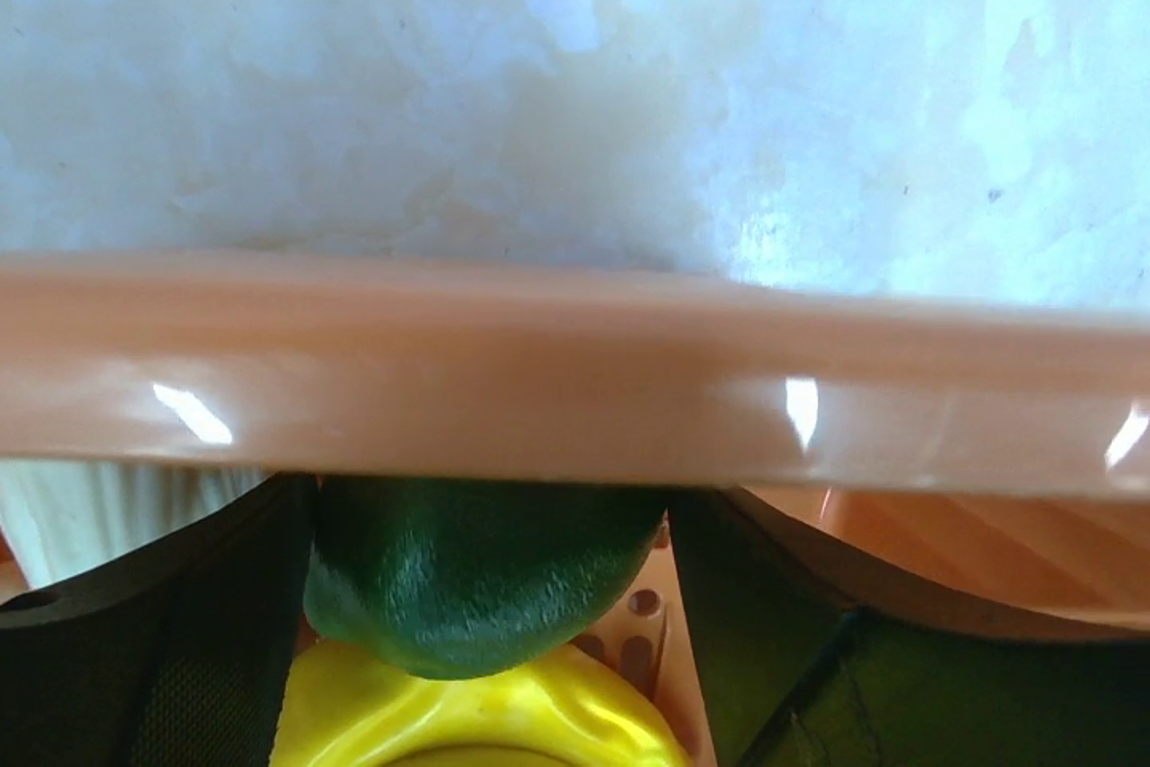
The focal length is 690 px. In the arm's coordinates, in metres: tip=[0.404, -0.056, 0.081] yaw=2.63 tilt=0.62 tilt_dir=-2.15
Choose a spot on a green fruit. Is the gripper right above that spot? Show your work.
Green fruit: pixel (468, 568)
Where the gripper would land: (496, 473)
Error right in the picture ≈ -0.006 m
Error up in the picture ≈ -0.008 m
Picture right, in the arm's axes = (cos(yaw), sin(yaw)) = (cos(2.63), sin(2.63)) = (-0.872, 0.490)
Picture up, in the arm's axes = (-sin(yaw), cos(yaw)) = (-0.490, -0.872)
Move = error right · picture right + error up · picture up = -0.006 · (-0.872, 0.490) + (-0.008) · (-0.490, -0.872) = (0.009, 0.004) m
Target = tip + move = (0.404, -0.056) + (0.009, 0.004) = (0.413, -0.052) m
Length of the move = √(0.009² + 0.004²) = 0.010 m
Lined up (within 0.02 m)? 0.010 < 0.02, so yes
